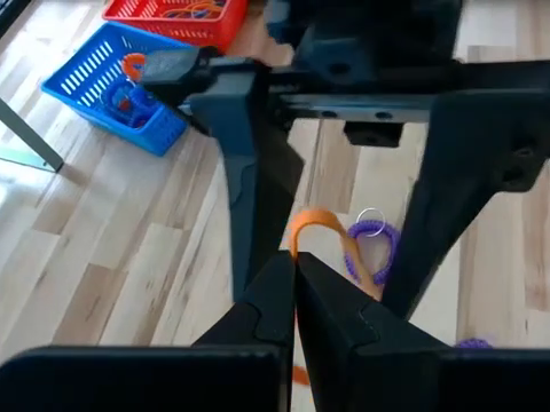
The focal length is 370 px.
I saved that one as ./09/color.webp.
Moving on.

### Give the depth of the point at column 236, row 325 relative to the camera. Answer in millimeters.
64 millimeters

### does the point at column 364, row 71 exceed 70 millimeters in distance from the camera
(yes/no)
yes

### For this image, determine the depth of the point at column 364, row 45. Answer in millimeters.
114 millimeters

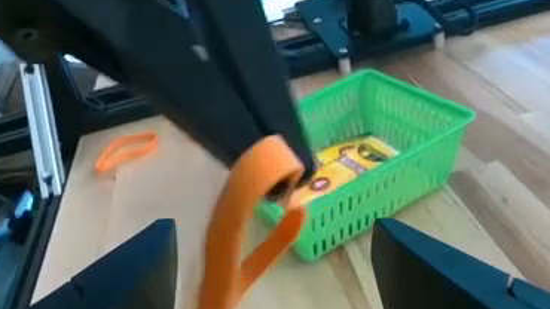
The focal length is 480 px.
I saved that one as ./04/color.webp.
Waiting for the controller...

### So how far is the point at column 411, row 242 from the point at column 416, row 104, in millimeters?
290 millimeters

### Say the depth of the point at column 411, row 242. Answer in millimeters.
92 millimeters

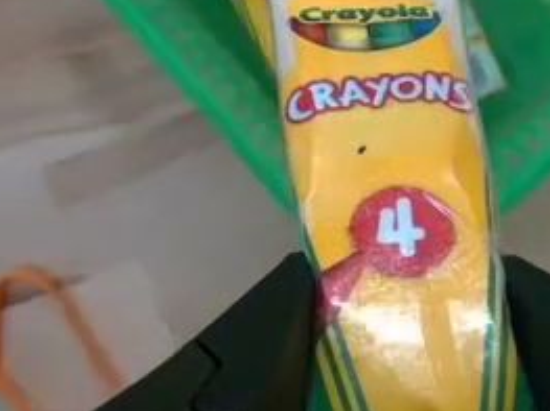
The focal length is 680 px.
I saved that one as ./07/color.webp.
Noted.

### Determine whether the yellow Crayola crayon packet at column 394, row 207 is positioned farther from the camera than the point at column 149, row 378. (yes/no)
yes

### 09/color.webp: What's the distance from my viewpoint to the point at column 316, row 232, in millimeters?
314 millimeters

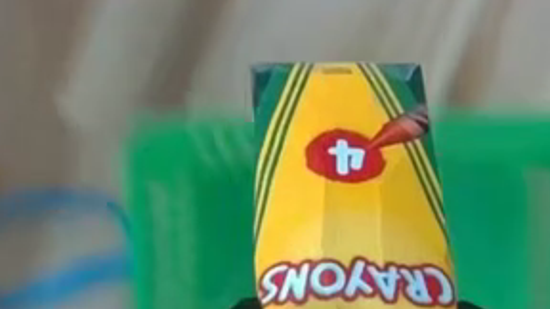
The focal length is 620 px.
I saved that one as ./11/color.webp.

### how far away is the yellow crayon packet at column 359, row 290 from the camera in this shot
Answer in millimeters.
93 millimeters

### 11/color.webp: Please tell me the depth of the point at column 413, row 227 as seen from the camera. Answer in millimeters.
101 millimeters

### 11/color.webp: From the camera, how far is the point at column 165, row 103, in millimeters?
239 millimeters

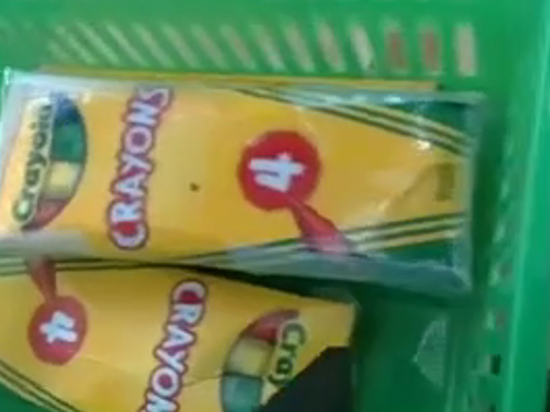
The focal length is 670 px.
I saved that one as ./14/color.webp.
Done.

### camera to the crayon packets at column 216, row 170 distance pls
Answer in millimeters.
132 millimeters

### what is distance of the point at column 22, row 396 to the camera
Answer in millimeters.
148 millimeters

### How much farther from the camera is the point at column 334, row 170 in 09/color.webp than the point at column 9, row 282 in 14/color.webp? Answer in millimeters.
190 millimeters

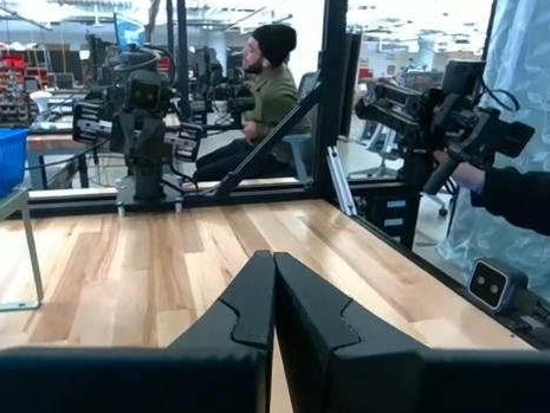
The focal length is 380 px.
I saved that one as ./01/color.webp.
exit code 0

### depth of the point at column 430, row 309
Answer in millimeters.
475 millimeters

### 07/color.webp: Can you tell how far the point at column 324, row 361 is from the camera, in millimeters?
89 millimeters

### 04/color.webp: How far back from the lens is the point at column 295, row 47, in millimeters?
587 millimeters

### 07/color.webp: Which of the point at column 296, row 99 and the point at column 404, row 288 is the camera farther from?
the point at column 296, row 99

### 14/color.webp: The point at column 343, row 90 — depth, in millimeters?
132 millimeters

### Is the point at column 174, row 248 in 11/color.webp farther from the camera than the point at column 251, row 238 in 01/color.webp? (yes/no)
no

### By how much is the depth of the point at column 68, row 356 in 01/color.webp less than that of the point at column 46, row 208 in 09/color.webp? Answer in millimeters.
334 millimeters

